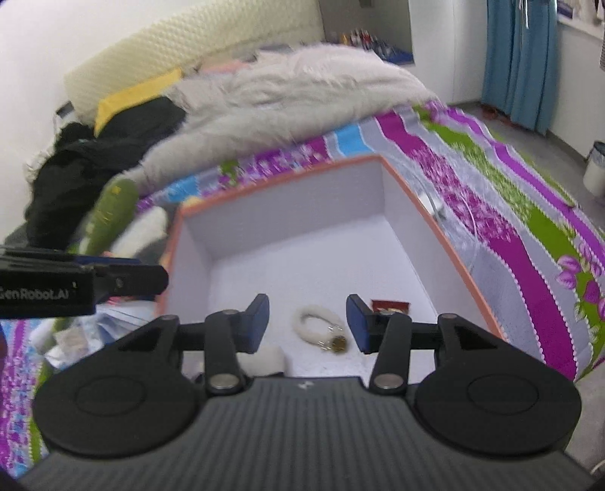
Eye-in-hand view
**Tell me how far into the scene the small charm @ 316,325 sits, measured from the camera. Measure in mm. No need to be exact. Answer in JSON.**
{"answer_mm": 344}

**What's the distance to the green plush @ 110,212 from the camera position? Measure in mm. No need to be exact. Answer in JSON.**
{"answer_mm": 381}

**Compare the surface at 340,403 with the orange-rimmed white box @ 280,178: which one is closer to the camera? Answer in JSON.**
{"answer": "surface at 340,403"}

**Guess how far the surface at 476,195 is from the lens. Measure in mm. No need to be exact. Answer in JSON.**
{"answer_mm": 434}

